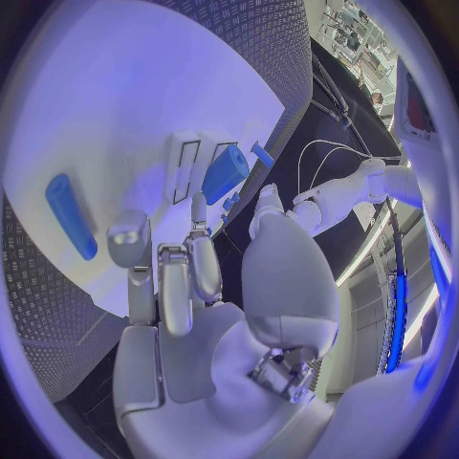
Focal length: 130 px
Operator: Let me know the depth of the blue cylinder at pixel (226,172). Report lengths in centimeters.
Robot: ~11.3 centimeters
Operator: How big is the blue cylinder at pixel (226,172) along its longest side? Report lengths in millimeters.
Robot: ~51 millimeters
